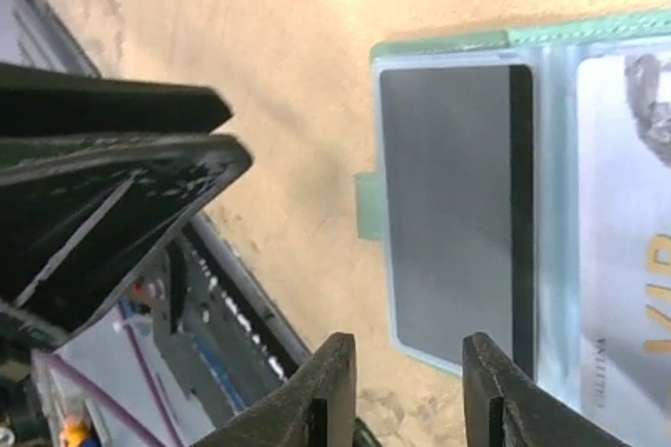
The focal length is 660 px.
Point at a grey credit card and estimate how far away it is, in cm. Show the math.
Position in the image: (456, 124)
Endpoints: (456, 67), (456, 367)
Apparent size = 367 - 67 = 300 px
Physical size ~ 8.6 cm
Depth = focal length * physical size / apparent size = 660 * 8.6 / 300 = 18.9 cm
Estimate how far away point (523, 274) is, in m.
0.169
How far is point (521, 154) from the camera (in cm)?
16.1
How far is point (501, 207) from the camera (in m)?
0.169
